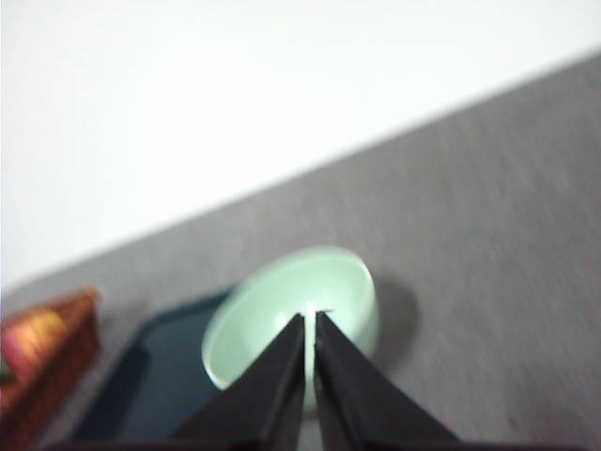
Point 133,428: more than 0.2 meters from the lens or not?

yep

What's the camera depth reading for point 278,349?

around 0.100 meters

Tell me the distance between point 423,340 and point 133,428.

around 0.251 meters

